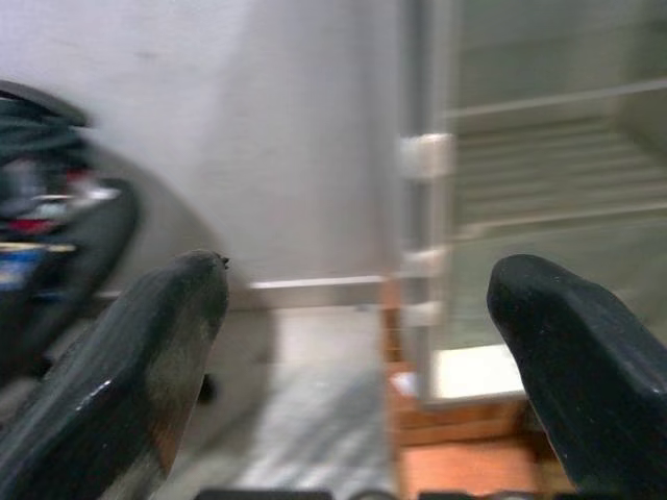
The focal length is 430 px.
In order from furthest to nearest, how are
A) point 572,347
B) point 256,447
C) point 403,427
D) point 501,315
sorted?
point 256,447
point 403,427
point 501,315
point 572,347

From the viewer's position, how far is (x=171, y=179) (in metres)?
0.915

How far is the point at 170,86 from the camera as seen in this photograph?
804 mm

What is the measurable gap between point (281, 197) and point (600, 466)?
89.0 cm

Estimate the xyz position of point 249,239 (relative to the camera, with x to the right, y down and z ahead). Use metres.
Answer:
(-0.199, -0.027, 1.002)

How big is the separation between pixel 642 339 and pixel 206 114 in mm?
870

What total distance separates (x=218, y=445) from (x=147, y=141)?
2.111 ft

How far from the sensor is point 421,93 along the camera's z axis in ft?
1.092

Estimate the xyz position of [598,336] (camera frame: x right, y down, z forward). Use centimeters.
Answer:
(4.1, 1.3, 6.4)

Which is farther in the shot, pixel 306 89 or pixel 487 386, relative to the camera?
pixel 306 89

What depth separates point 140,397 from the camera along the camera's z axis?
62 millimetres

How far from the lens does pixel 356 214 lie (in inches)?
37.21

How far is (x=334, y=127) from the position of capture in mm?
841

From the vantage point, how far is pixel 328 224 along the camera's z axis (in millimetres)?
964

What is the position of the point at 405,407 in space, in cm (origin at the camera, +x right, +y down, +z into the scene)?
(11.7, 25.7, 69.0)

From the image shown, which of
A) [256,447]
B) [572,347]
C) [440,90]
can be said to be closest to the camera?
[572,347]

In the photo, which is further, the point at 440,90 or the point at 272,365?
the point at 272,365

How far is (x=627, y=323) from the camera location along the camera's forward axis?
0.065 metres

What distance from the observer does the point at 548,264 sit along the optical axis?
85 mm

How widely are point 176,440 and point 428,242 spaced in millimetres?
376

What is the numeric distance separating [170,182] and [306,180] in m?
0.297

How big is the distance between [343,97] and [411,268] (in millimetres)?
474
